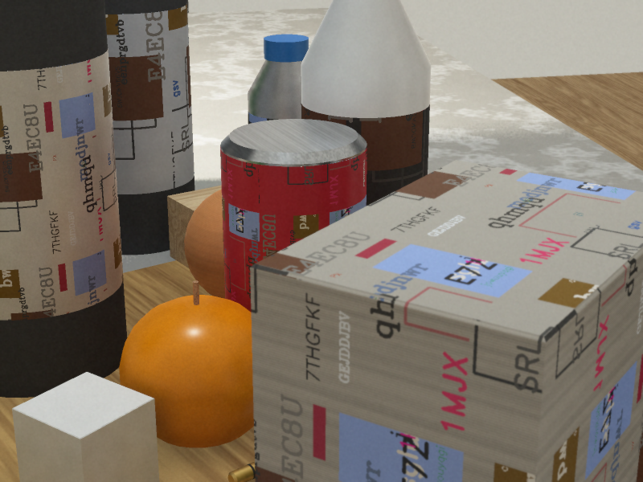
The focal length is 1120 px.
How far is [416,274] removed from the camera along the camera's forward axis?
242 mm

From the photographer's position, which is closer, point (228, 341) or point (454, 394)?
point (454, 394)

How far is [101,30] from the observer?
0.507 metres

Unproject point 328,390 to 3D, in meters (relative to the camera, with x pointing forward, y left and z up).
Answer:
(0.246, -0.001, -0.033)

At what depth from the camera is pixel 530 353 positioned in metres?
0.215

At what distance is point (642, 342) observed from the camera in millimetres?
271

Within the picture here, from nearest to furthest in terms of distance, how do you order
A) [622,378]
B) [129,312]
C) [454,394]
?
[454,394] < [622,378] < [129,312]

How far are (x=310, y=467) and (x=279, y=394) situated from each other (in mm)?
18

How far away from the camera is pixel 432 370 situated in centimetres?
22.9

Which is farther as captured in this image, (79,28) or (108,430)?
(79,28)

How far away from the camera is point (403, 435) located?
0.780 ft

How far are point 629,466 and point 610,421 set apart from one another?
0.030 meters

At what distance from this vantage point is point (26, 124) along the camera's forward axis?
1.591ft

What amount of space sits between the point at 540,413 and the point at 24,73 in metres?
0.327

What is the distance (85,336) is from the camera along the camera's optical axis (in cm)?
53.2

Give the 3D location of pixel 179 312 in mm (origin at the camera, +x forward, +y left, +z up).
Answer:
(470, 59, -30)

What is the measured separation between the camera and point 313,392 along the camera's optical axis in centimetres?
24.9

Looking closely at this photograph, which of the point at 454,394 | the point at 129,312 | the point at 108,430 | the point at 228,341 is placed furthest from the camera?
the point at 129,312

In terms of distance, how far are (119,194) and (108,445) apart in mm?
285

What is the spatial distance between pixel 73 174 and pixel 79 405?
11.4 cm

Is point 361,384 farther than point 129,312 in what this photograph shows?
No

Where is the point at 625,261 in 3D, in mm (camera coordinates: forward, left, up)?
(249, -67, -5)
